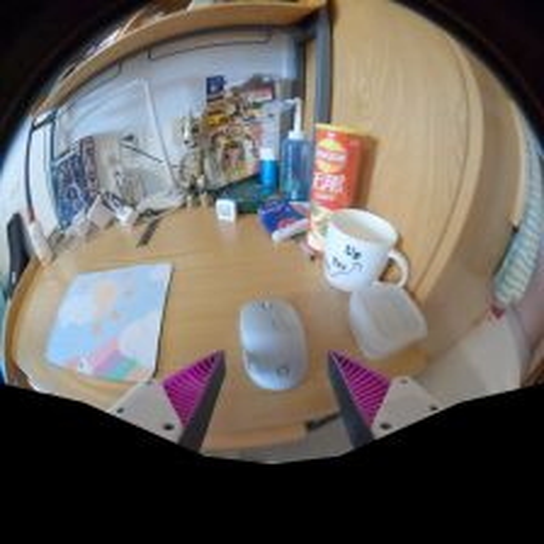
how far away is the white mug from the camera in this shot 22.5 cm.
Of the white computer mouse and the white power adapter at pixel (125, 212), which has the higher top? The white power adapter.
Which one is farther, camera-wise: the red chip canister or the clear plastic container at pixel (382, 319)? The red chip canister.
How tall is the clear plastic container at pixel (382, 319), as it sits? 4.8 cm.
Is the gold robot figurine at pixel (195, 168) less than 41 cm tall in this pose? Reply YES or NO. YES.
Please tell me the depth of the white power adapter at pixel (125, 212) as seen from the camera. 41.9 cm.
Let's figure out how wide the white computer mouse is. 6.1 cm.
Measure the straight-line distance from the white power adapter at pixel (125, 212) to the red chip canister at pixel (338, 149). 48.9 cm.
